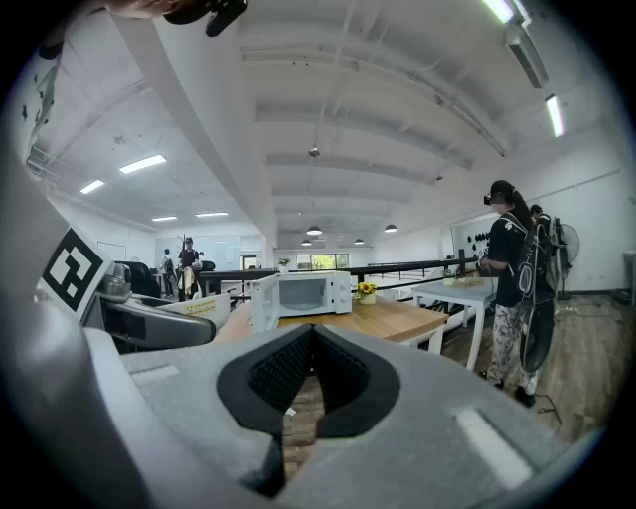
[request] Find the distance between the spot at [390, 151] and the camera.
[reply] In this image, the depth of the spot at [390, 151] is roughly 3.19 m.
[request] Looking at this photo, what's the depth of the spot at [184, 281]?
[reply] Seen from the camera, the spot at [184, 281] lies at a depth of 2.44 m.
[request] I'd like the distance from the camera to the spot at [367, 118].
[reply] The camera is separated from the spot at [367, 118] by 2.24 m.
